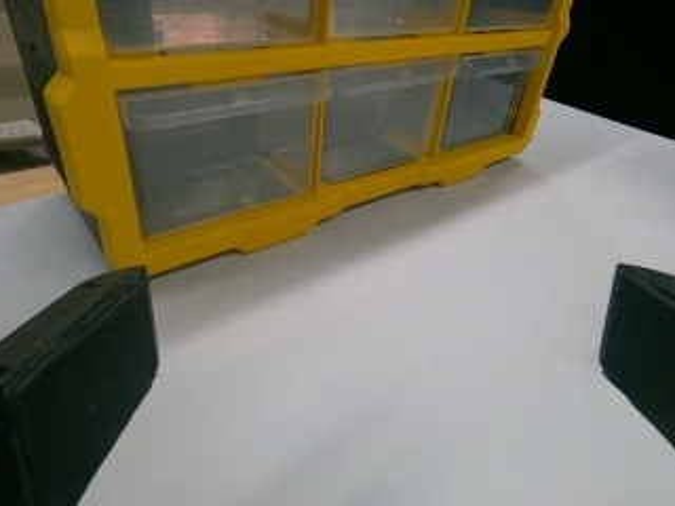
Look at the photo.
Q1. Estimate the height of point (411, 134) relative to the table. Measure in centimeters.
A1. About 4.9 centimeters

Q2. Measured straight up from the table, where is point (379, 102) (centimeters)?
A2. About 7.8 centimeters

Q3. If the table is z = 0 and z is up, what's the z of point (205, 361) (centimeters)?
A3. About 0.0 centimeters

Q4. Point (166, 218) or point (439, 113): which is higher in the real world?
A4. Point (439, 113)

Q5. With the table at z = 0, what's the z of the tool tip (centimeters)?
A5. About 10.5 centimeters

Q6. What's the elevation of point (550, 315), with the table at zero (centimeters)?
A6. About 0.0 centimeters

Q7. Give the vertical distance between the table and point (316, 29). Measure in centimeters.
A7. About 12.8 centimeters

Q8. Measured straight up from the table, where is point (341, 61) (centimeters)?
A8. About 11.1 centimeters

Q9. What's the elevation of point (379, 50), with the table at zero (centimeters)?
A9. About 11.5 centimeters

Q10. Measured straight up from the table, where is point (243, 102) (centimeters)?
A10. About 9.9 centimeters

